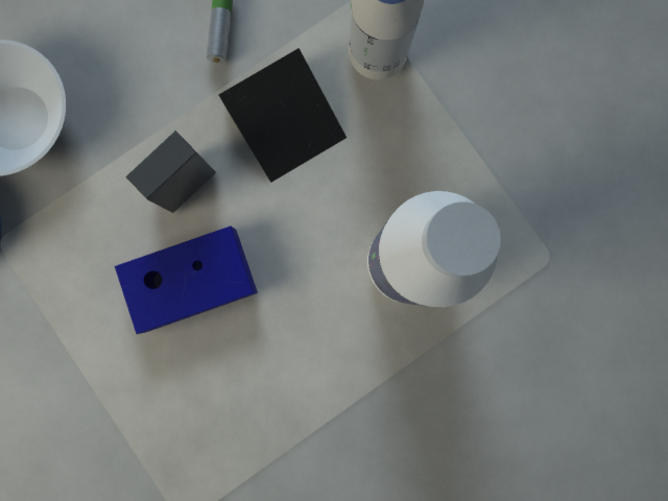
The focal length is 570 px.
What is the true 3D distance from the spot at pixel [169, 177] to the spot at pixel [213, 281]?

Approx. 7.4 centimetres.

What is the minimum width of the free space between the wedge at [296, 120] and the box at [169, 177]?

Approx. 2.9 centimetres.

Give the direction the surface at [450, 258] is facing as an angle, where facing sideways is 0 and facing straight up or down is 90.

Approx. 90 deg.

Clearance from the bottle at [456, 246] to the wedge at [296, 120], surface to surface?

Approx. 6.9 centimetres.

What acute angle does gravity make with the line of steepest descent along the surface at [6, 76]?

Approx. 45 deg.

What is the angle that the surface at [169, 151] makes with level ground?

Approx. 0 deg.

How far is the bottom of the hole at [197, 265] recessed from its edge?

Approx. 0.6 centimetres.

